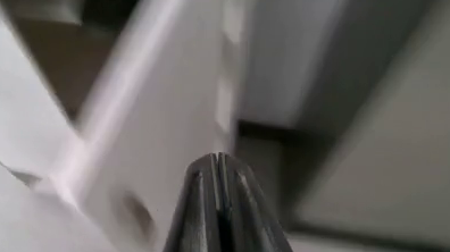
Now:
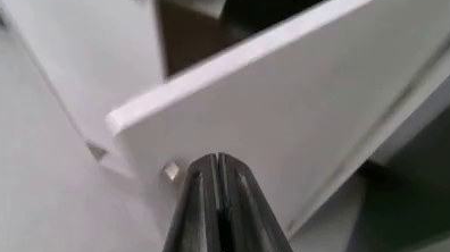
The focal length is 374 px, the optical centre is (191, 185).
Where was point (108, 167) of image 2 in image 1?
[44, 191]
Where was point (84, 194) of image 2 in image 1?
[24, 222]
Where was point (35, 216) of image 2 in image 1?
out of view
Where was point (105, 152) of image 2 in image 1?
[37, 178]
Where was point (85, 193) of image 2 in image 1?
[25, 221]
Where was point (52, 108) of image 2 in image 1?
out of view
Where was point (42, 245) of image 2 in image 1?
out of view
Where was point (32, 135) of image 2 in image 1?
out of view
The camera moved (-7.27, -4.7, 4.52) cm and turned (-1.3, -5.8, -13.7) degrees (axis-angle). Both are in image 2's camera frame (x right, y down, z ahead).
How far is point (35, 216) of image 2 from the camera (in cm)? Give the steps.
In image 1: out of view, so can't triangulate
Depth by eye ≈ 103.4 cm
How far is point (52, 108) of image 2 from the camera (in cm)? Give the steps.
In image 1: out of view, so can't triangulate
Depth by eye ≈ 112.1 cm
